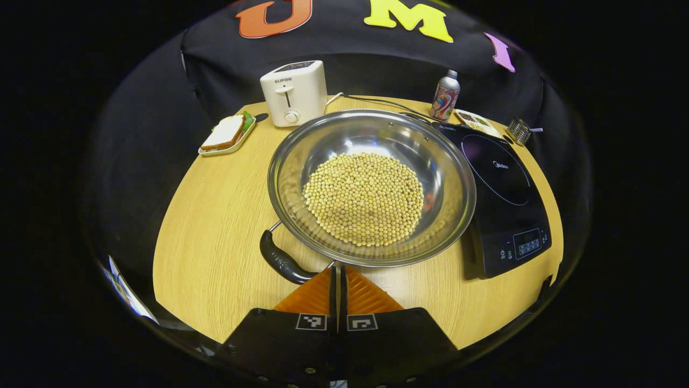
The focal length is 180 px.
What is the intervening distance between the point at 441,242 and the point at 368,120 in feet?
0.724

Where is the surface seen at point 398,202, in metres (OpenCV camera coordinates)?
(0.076, 0.009, 0.229)

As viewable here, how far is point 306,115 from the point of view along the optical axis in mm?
331

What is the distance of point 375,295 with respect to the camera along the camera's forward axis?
3.77 inches

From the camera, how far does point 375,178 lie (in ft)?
0.815

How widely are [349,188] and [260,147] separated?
0.759 feet

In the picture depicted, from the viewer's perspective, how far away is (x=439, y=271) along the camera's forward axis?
0.573 feet

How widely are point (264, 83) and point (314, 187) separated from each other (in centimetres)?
27.0

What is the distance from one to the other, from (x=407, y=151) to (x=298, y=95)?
0.804 ft

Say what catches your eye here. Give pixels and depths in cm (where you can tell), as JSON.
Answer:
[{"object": "counter", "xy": [215, 258], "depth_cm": 18.9}, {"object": "toaster", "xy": [293, 92], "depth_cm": 27.5}, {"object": "cooktop", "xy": [503, 194]}, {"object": "pot", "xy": [371, 186], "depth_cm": 24.3}, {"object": "sandwich", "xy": [226, 134], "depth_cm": 30.9}]

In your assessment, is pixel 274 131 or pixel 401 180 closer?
pixel 401 180

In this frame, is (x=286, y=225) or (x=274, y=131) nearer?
(x=286, y=225)

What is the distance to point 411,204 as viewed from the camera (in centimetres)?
22.5

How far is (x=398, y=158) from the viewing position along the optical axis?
0.260 meters

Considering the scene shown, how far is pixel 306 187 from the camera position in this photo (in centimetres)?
24.0

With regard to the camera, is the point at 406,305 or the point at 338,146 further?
the point at 338,146

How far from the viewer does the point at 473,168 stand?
0.690 feet

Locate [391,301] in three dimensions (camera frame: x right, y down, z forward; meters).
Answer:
(0.030, 0.074, 0.086)
